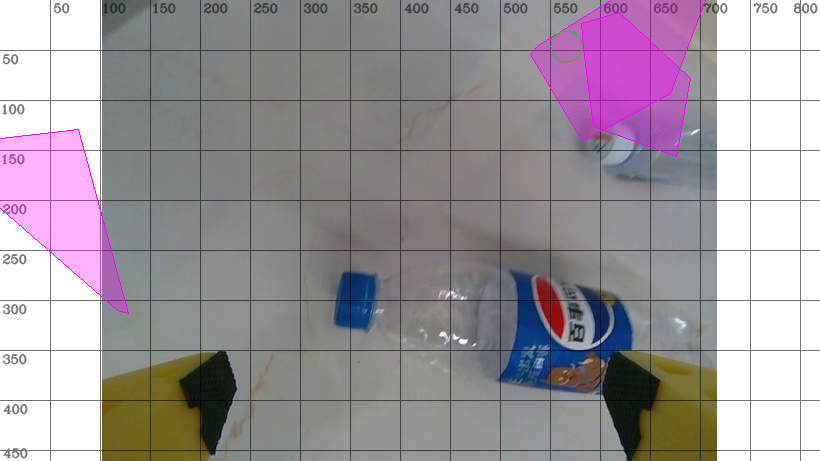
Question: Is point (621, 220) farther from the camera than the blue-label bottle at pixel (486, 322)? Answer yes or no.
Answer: Yes.

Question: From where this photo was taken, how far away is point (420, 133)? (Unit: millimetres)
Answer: ~273 millimetres.

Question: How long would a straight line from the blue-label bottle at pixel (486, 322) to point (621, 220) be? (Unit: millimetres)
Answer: ~164 millimetres.

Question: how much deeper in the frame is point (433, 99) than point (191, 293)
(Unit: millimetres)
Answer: ~79 millimetres.

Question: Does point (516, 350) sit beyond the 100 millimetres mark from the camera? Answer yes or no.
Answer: Yes.

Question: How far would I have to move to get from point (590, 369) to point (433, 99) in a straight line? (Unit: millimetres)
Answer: ~208 millimetres.

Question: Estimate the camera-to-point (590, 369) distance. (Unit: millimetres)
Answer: ~206 millimetres.

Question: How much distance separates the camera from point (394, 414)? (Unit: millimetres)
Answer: ~220 millimetres.

